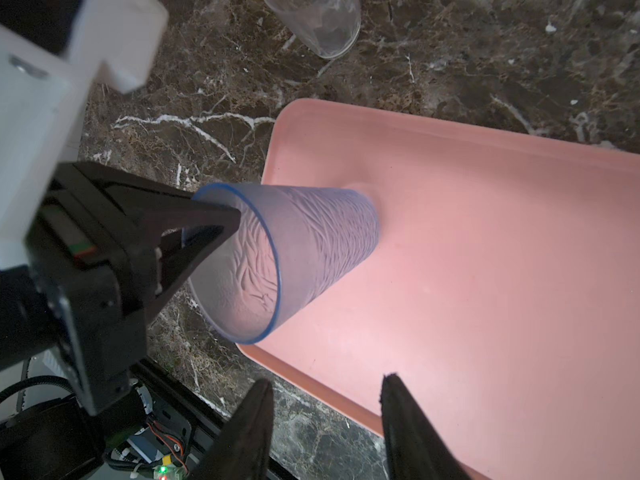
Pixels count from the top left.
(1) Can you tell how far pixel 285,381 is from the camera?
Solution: Around 12.0 in
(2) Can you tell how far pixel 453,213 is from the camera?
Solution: Around 9.0 in
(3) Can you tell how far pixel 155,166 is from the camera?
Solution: Around 14.8 in
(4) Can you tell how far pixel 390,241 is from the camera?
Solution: Around 9.9 in
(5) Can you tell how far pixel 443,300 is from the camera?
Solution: Around 9.2 in
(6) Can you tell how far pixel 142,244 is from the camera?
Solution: Around 3.8 in
